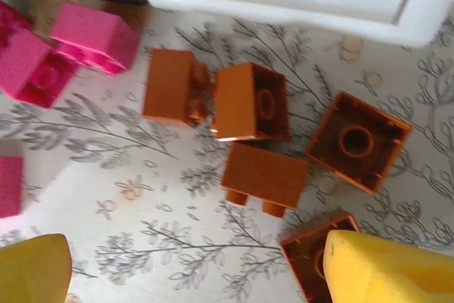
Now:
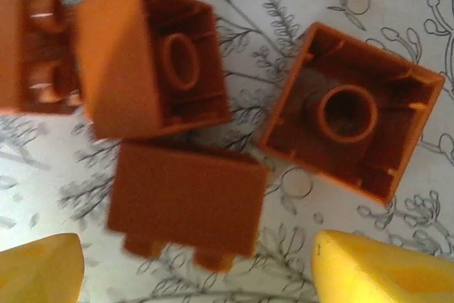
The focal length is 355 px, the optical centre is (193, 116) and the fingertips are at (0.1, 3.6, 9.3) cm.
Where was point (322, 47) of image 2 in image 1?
[344, 104]
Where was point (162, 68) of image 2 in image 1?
[257, 106]
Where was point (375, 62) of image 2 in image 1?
[374, 115]
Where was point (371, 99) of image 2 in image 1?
[370, 134]
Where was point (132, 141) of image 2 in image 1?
[238, 142]
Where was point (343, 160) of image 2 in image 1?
[353, 169]
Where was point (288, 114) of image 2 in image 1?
[322, 138]
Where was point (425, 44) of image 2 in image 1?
[416, 108]
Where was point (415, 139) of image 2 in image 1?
[393, 159]
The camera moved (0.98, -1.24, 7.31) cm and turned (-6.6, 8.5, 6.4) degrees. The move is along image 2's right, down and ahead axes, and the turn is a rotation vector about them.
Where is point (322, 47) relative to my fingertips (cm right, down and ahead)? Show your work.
In image 1: (344, 104)
Lens distortion: small
Corrected for the turn = (344, 104) rotated by (6.6, -8.5, -6.4) degrees = (282, 51)
Parallax in x = 282 - 322 = -40 px
Pixels from centre = 282 - 193 = 89 px
Depth = (focal length * move right - pixels from centre * move ahead) / parallax = (355 * 0.98 - 89 * 7.31) / (-40) = (347.9 - 650.59) / (-40) = -302.69 / (-40) = 7.6 cm
Right of the camera = (x - centre x) * depth / focal length = (322 - 193) * 7.6 / 355 = 2.8 cm
Down from the camera = (y - centre y) * depth / focal length = (47 - 116) * 7.6 / 355 = -1.5 cm
From the fingertips = (right, down, depth) - fingertips = (2.8, -1.5, 7.6) - (0.1, 3.6, 9.3) = (2.7, -5.1, -1.7) cm
Would the fingertips close on that exact spot? no
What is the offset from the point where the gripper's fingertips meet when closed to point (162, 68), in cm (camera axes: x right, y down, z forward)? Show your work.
In image 1: (257, 106)
Lens distortion: small
Corrected for the turn = (257, 106) rotated by (6.6, -8.5, -6.4) degrees = (200, 61)
Parallax in x = 200 - 162 = 38 px
Pixels from centre = 200 - 193 = 7 px
Depth = (focal length * move right - pixels from centre * move ahead) / parallax = (355 * 0.98 - 7 * 7.31) / 38 = (347.9 - 51.17) / 38 = 296.73 / 38 = 7.8 cm
Right of the camera = (x - centre x) * depth / focal length = (162 - 193) * 7.8 / 355 = -0.7 cm
Down from the camera = (y - centre y) * depth / focal length = (68 - 116) * 7.8 / 355 = -1.1 cm
From the fingertips = (right, down, depth) - fingertips = (-0.7, -1.1, 7.8) - (0.1, 3.6, 9.3) = (-0.8, -4.7, -1.5) cm
Would the fingertips close on that exact spot? no
